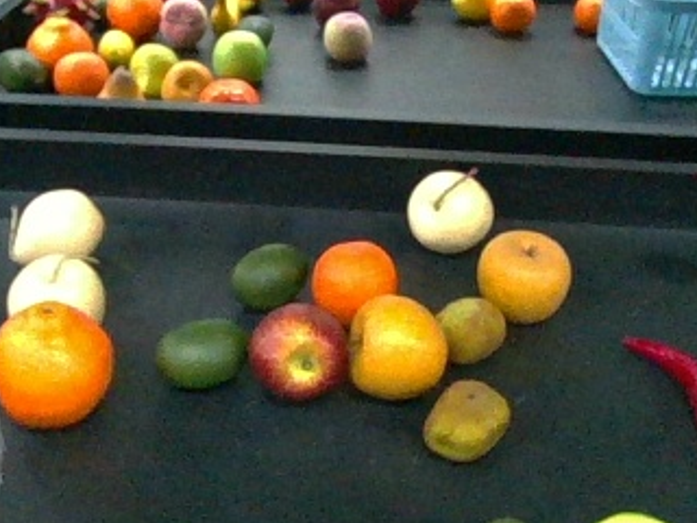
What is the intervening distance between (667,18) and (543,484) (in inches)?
36.14

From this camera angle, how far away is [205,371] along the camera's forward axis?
0.715m

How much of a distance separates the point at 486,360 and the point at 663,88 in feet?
2.615

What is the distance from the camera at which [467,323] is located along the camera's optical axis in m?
0.763

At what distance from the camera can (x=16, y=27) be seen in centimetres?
150.2

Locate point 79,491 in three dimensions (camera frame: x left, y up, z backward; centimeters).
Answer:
(20.0, -17.1, -63.7)

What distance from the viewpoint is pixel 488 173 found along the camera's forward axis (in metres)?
0.991

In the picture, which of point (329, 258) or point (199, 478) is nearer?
point (199, 478)

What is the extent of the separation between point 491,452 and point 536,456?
0.036 meters

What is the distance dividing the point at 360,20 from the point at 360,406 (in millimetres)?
901

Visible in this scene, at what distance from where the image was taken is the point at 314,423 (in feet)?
2.324

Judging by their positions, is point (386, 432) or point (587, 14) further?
point (587, 14)

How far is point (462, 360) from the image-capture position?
2.533 ft

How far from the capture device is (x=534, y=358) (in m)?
0.796

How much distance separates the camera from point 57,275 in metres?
0.736

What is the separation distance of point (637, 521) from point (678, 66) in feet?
3.253

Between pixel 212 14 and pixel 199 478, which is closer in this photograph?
pixel 199 478

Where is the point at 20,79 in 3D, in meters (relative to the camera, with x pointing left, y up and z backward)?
(0.507, 0.282, -1.308)

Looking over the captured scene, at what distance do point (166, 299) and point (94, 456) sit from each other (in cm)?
21.4

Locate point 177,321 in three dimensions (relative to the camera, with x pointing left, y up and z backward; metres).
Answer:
(0.163, -0.057, -0.818)

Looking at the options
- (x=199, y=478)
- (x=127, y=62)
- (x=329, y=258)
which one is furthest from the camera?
(x=127, y=62)

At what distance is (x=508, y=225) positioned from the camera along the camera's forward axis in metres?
1.012

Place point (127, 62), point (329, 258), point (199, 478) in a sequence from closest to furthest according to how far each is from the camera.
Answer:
point (199, 478) → point (329, 258) → point (127, 62)
